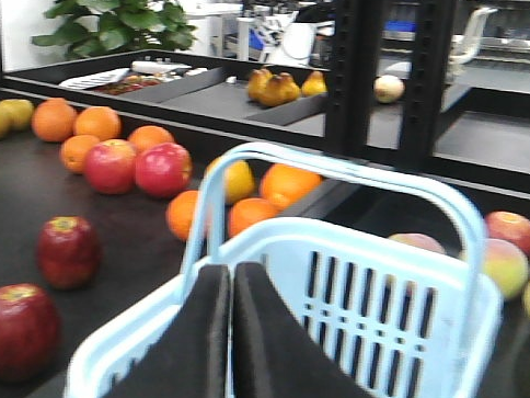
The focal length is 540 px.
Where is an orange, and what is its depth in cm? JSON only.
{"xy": [73, 149], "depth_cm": 99.0}
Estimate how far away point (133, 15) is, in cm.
279.6
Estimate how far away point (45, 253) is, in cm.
60.9
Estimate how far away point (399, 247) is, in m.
0.442
